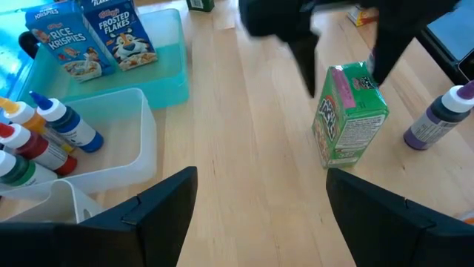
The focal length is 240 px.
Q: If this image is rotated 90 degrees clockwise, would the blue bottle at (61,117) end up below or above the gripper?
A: above
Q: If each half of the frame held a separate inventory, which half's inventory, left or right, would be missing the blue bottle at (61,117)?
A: right
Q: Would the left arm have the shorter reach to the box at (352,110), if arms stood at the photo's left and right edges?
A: no
